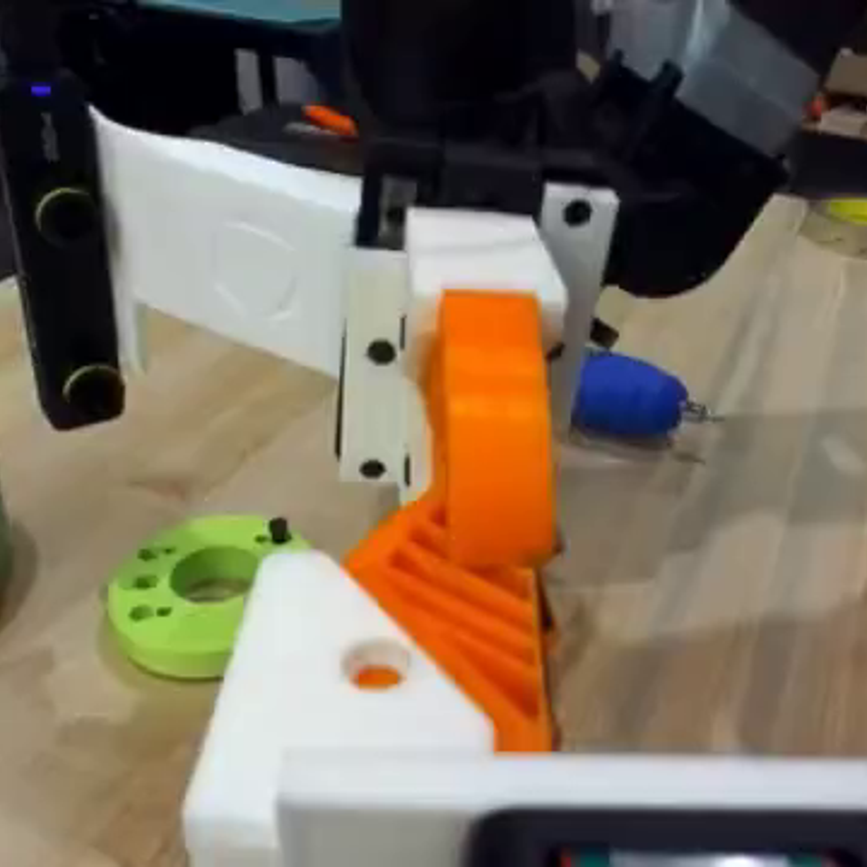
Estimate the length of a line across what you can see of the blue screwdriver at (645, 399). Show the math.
True span ~ 4.3 cm
Endpoints: (645, 362), (645, 437)
Apparent span = 437 - 362 = 75 px
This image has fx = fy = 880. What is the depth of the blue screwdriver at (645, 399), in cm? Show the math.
Distance from the camera = focal length * true span / apparent span = 880 * 4.3 / 75 = 50.5 cm
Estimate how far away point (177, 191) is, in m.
0.260
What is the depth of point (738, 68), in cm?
28.1
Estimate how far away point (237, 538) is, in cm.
40.1
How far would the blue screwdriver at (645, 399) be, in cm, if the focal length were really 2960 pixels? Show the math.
Distance from the camera = focal length * true span / apparent span = 2960 * 4.3 / 75 = 169.7 cm
